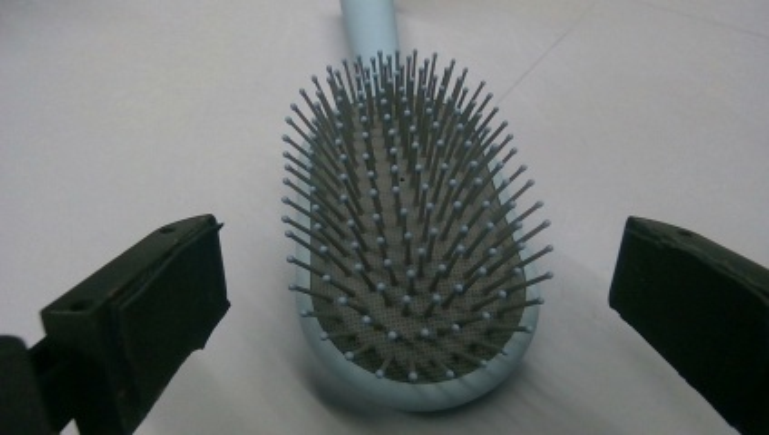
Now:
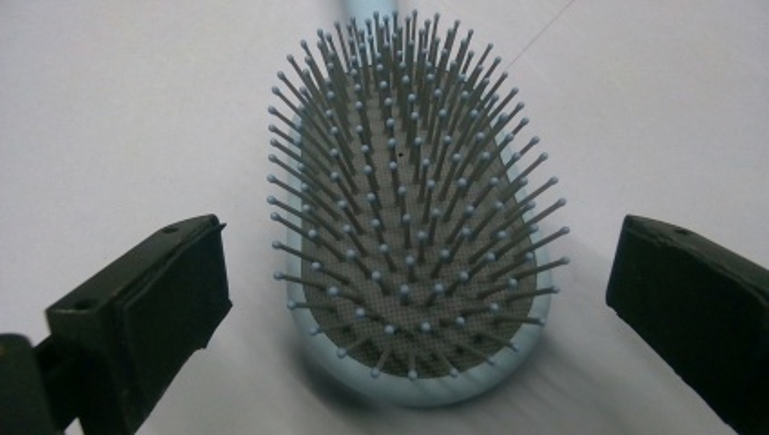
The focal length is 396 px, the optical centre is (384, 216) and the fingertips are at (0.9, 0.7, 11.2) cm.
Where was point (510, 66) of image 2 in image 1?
[501, 100]
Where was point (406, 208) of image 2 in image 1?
[407, 228]
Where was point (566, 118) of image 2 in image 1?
[553, 148]
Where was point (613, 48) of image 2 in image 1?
[597, 84]
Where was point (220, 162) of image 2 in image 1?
[232, 183]
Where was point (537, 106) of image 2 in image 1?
[527, 136]
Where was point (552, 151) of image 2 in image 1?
[539, 177]
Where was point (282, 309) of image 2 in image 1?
[291, 320]
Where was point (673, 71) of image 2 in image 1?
[654, 106]
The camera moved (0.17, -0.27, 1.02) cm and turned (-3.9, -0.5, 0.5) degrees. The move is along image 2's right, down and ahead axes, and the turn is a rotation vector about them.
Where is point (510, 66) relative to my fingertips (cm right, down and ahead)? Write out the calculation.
Match in image 1: (501, 100)
Lens distortion: small
Corrected for the turn = (501, 100) rotated by (3.9, 0.5, -0.5) degrees = (506, 69)
Shift in x = 506 - 510 = -4 px, too small to triangulate
Depth by eye ≈ 16.9 cm
Right of the camera = (x - centre x) · depth / focal length = (510 - 384) · 16.9 / 396 = 5.4 cm
Down from the camera = (y - centre y) · depth / focal length = (66 - 216) · 16.9 / 396 = -6.4 cm
Offset = (right, down, depth) - fingertips = (5.4, -6.4, 16.9) - (0.9, 0.7, 11.2) = (4.5, -7.1, 5.7) cm
Is that point where the fingertips would close? no
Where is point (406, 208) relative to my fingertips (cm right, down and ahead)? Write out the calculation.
Match in image 1: (407, 228)
Lens distortion: small
Corrected for the turn = (407, 228) rotated by (3.9, 0.5, -0.5) degrees = (410, 201)
Shift in y = 201 - 208 = -7 px, too small to triangulate
Depth by eye ≈ 9.1 cm
Right of the camera = (x - centre x) · depth / focal length = (406 - 384) · 9.1 / 396 = 0.5 cm
Down from the camera = (y - centre y) · depth / focal length = (208 - 216) · 9.1 / 396 = -0.2 cm
Offset = (right, down, depth) - fingertips = (0.5, -0.2, 9.1) - (0.9, 0.7, 11.2) = (-0.4, -0.9, -2.1) cm
Is that point where the fingertips would close? maybe
